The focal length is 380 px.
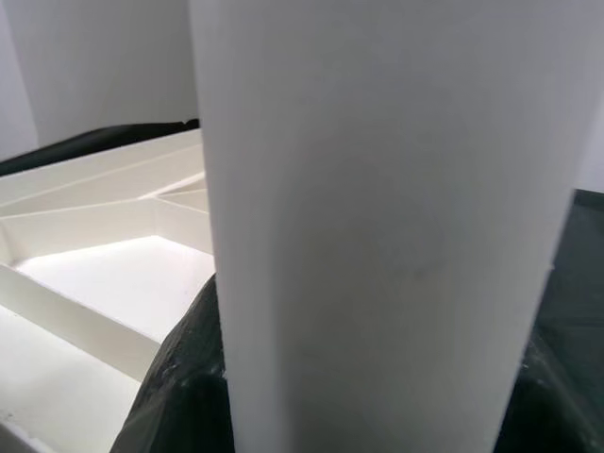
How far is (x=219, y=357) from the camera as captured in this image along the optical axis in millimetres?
60

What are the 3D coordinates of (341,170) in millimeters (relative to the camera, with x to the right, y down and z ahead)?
(5, -6, 47)

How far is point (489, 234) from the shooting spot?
0.172ft

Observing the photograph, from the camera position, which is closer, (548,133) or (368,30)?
(368,30)

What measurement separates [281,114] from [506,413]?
0.193ft

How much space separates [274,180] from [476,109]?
2.6 centimetres

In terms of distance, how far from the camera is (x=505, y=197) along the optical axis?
0.166ft

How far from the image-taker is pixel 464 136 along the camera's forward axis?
4.6 cm

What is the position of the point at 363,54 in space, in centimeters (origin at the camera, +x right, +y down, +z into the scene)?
(0.7, -1.8, 4.1)

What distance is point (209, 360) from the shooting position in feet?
0.196

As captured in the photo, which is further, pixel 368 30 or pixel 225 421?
pixel 225 421

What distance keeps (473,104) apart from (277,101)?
0.075 feet

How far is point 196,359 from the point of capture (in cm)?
6.0

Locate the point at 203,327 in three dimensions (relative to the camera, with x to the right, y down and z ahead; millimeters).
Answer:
(-17, 18, 65)

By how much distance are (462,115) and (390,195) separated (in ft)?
0.041

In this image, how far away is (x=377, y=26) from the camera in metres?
0.040

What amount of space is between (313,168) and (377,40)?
16 millimetres

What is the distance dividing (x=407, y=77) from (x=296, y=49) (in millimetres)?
13

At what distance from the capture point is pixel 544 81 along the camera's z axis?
0.047m

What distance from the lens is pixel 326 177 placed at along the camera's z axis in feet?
0.156
